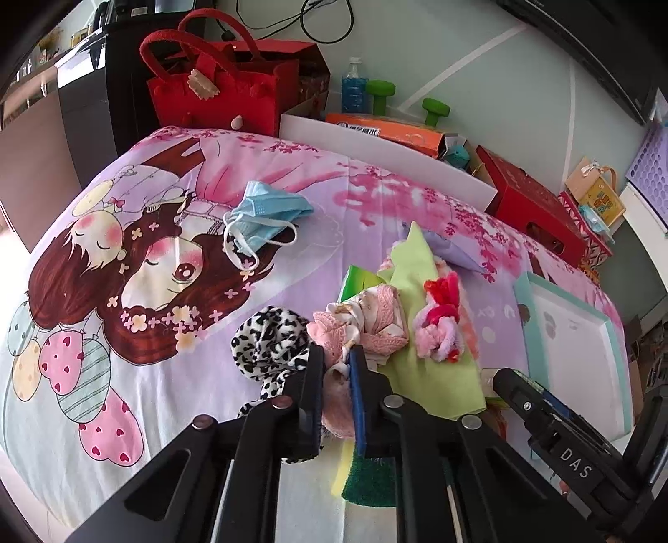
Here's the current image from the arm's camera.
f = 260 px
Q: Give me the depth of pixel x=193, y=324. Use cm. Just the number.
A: 17.5
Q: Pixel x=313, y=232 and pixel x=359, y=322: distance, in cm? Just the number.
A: 14.6
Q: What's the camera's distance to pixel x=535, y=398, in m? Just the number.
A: 0.108
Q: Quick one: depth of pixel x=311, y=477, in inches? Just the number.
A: 5.2
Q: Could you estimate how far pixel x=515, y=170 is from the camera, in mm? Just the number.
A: 510
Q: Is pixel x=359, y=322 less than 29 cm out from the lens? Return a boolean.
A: True
